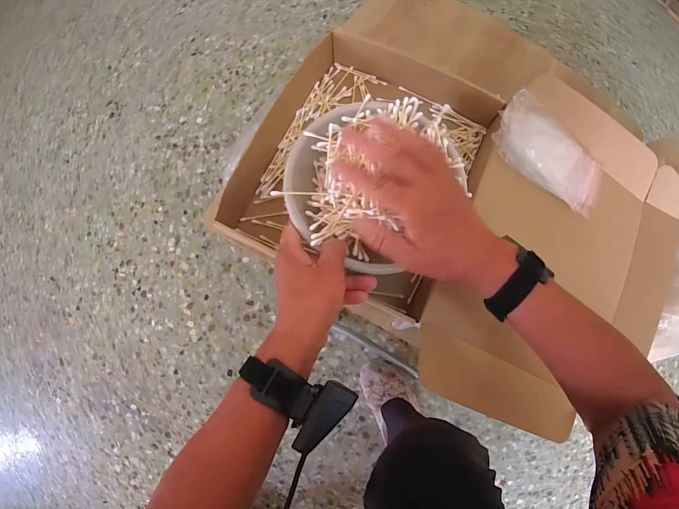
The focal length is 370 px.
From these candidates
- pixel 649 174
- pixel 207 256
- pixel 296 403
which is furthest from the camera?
pixel 207 256

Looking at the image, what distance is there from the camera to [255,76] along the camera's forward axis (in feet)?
2.698

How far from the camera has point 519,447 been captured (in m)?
0.696

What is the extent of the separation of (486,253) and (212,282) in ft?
1.970

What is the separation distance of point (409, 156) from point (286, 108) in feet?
0.823

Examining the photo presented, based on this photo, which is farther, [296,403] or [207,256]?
[207,256]

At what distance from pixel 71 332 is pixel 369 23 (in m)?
0.934

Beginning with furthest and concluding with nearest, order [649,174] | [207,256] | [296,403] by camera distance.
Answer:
[207,256]
[649,174]
[296,403]

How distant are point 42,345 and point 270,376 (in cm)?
85.6

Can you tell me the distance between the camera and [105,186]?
0.781m

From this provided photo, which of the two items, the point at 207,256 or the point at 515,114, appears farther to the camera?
the point at 207,256

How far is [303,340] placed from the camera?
30.0 cm

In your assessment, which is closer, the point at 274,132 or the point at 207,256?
the point at 274,132

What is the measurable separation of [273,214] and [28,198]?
858 mm

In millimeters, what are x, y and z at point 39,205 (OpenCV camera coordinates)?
(-833, -156, 774)

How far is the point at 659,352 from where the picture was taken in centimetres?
43.1

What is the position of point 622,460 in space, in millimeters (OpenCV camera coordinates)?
(211, 148, 183)

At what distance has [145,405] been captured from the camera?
27.87 inches

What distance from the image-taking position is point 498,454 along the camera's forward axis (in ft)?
2.286

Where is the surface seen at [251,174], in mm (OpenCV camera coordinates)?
(-117, -106, 476)

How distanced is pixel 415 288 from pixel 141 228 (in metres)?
0.629

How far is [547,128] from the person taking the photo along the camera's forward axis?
41.1 cm

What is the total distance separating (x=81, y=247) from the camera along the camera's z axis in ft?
2.479
